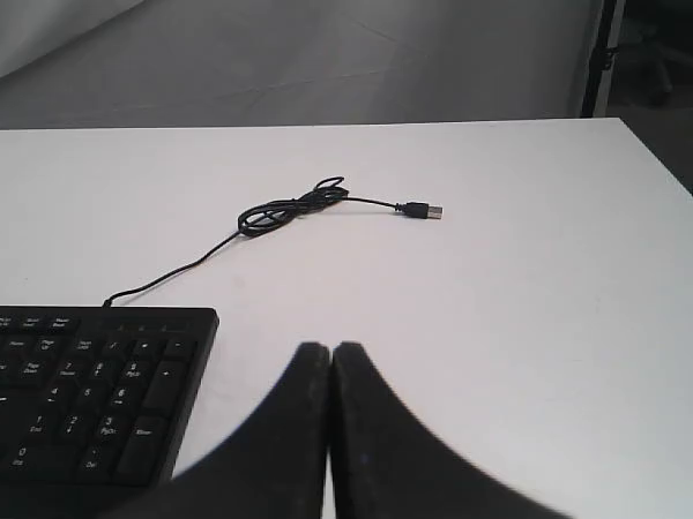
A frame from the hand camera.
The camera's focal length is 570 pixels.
1. how far in front of the tool tip is the keyboard @ (x=64, y=404), along the approach
Round it.
16 centimetres
2. What's the left-right separation from the fingertips to the keyboard @ (x=64, y=404)? Round it.
14 centimetres left
